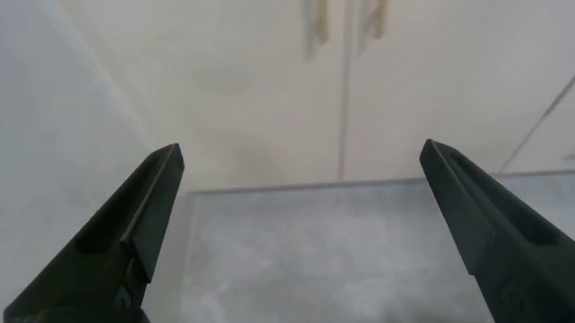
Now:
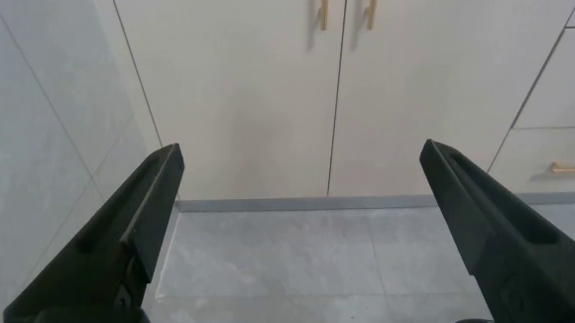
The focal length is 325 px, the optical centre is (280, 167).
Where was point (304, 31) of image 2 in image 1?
[302, 38]
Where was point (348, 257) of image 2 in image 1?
[362, 238]
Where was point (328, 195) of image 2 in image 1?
[342, 180]
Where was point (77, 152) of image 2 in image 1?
[82, 193]
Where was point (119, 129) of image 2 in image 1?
[121, 149]
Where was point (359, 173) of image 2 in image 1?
[373, 162]
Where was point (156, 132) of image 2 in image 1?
[160, 138]
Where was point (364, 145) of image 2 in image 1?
[377, 138]
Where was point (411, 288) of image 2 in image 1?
[424, 270]
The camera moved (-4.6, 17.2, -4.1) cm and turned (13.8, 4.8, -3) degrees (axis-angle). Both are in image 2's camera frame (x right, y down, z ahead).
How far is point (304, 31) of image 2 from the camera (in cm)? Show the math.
Match in image 1: (302, 38)
Lens distortion: small
Without the rotation = (302, 38) rotated by (-13.8, -4.8, 3) degrees = (278, 123)
Disparity in y = 123 - 31 = 92 px
Pixels from centre = 123 - 167 = -44 px
Depth = (focal length * move down - pixels from centre * move ahead) / disparity = (325 * 17.2 - (-44) * (-4.1)) / 92 = (5590 - 180.4) / 92 = 5409.6 / 92 = 58.8 cm
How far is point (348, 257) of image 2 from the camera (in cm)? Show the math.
Match in image 1: (362, 238)
Lens distortion: small
Without the rotation = (362, 238) rotated by (-13.8, -4.8, 3) degrees = (333, 328)
Disparity in y = 328 - 257 = 71 px
Pixels from centre = 328 - 167 = 161 px
Depth = (focal length * move down - pixels from centre * move ahead) / disparity = (325 * 17.2 - 161 * (-4.1)) / 71 = (5590 - (-660.1)) / 71 = 6250.1 / 71 = 88.0 cm
